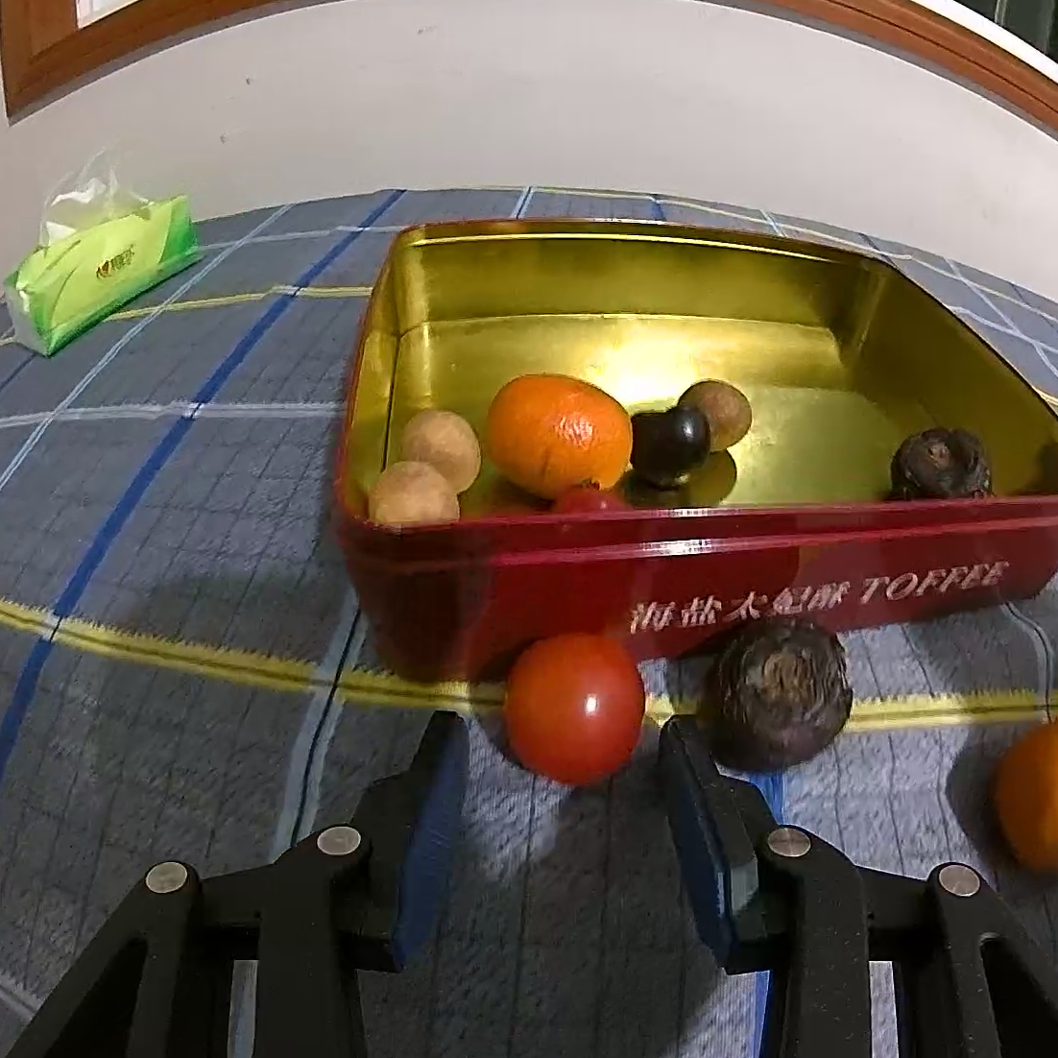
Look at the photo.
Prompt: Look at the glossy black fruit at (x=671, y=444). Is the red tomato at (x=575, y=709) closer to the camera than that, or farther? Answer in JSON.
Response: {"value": "closer"}

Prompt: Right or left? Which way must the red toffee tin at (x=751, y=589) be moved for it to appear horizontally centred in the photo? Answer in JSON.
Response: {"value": "left"}

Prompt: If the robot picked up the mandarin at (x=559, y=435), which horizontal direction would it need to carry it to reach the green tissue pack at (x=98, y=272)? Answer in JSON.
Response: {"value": "left"}

